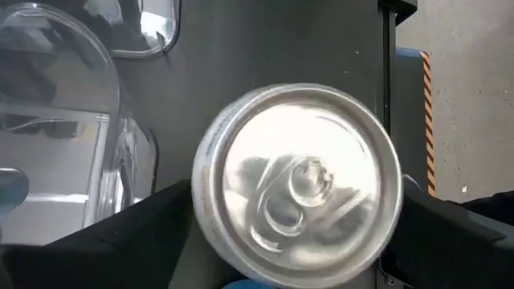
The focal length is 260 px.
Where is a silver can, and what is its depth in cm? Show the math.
Location: (297, 173)
Edges: (193, 185), (401, 185)
Span in pixels = 401 - 193 = 208 px
Actual span ≈ 6.5 cm
Distance from the camera = focal length × actual span / span in pixels = 260 × 6.5 / 208 = 8.1 cm
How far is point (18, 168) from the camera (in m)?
0.166
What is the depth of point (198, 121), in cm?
18.9
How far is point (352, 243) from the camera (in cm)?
8.1
